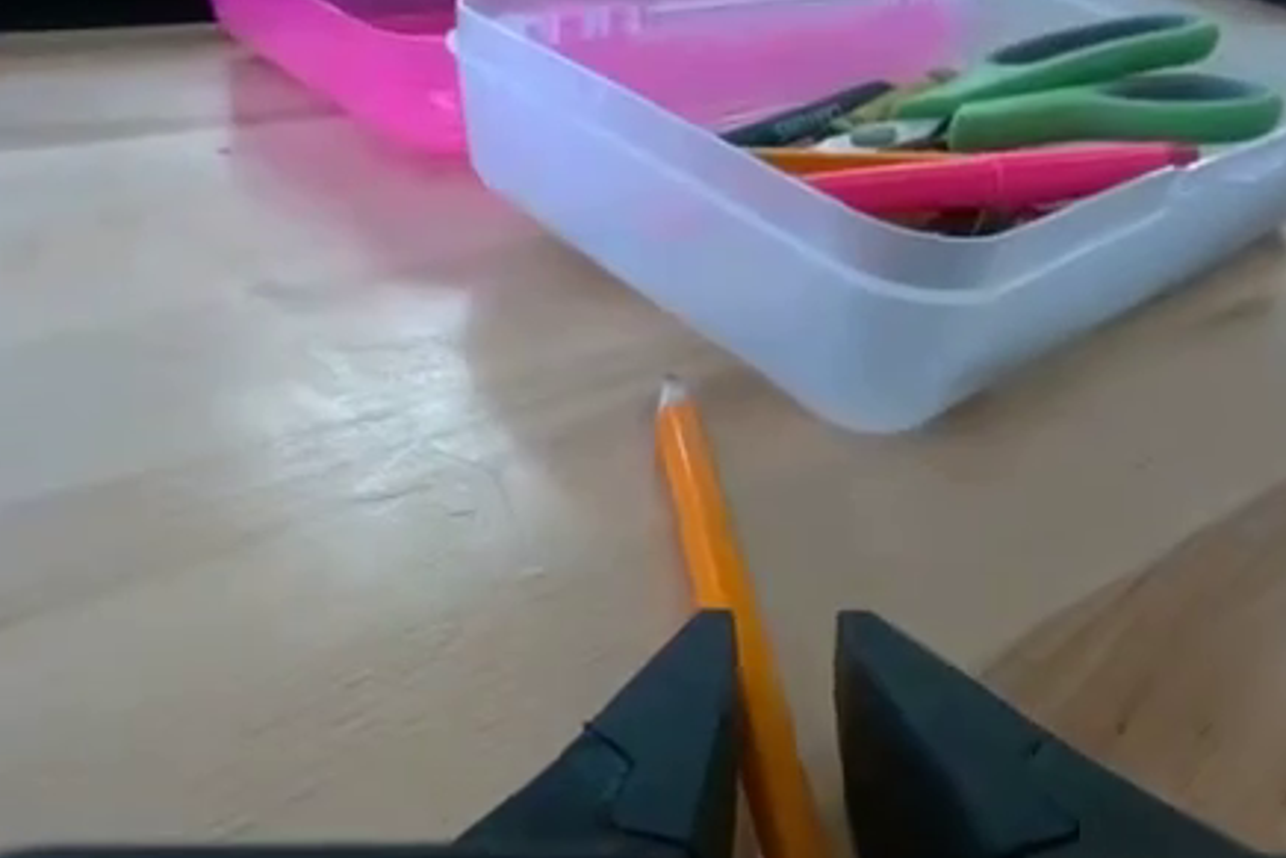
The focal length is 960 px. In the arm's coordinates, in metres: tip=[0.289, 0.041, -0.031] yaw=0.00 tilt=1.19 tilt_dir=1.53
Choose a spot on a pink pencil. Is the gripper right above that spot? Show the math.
Pink pencil: pixel (1051, 175)
Where the gripper would land: (765, 796)
Gap right in the picture ≈ 0.070 m
Gap up in the picture ≈ 0.149 m
Picture right, in the arm's axes = (cos(yaw), sin(yaw)) = (cos(0.00), sin(0.00)) = (1.000, 0.000)
Picture up, in the arm's axes = (-sin(yaw), cos(yaw)) = (0.000, 1.000)
Move = gap right · picture right + gap up · picture up = 0.070 · (1.000, 0.000) + 0.149 · (0.000, 1.000) = (0.070, 0.149) m
New position = tip + move = (0.289, 0.041) + (0.070, 0.149) = (0.359, 0.190) m
Distance to move = √(0.070² + 0.149²) = 0.165 m
Lined up (within 0.02 m)? 0.165 ≥ 0.02, so no
